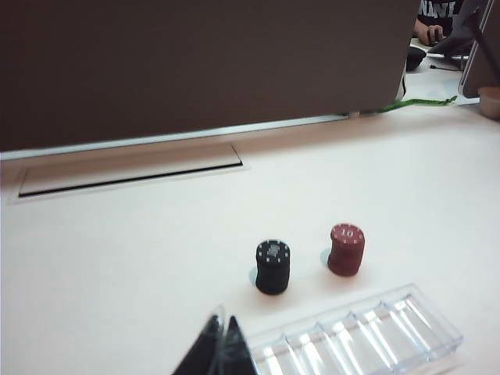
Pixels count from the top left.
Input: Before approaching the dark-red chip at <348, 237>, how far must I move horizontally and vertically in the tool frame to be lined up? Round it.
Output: 5 inches to the right, 7 inches down
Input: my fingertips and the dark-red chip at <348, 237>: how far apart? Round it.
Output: 14 inches
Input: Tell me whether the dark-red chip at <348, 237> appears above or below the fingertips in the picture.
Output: above
